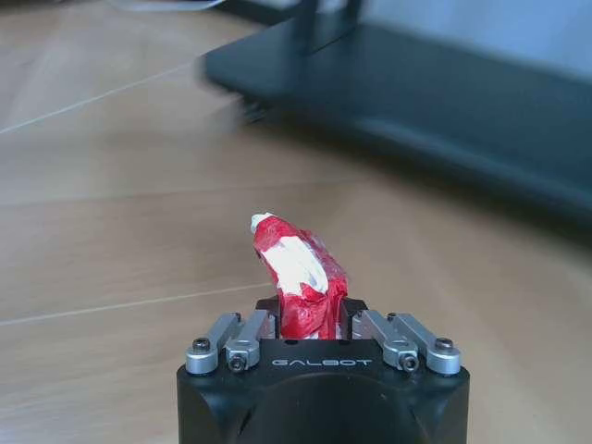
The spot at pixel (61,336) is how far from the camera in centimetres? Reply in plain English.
That's 23.4 centimetres.
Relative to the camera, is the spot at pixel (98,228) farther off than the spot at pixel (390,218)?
no
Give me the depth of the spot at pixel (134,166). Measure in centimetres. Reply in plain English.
37.9 centimetres or so.
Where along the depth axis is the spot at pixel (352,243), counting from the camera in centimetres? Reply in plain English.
Approximately 33.6 centimetres.
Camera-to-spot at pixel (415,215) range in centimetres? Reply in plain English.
38.0 centimetres, roughly.
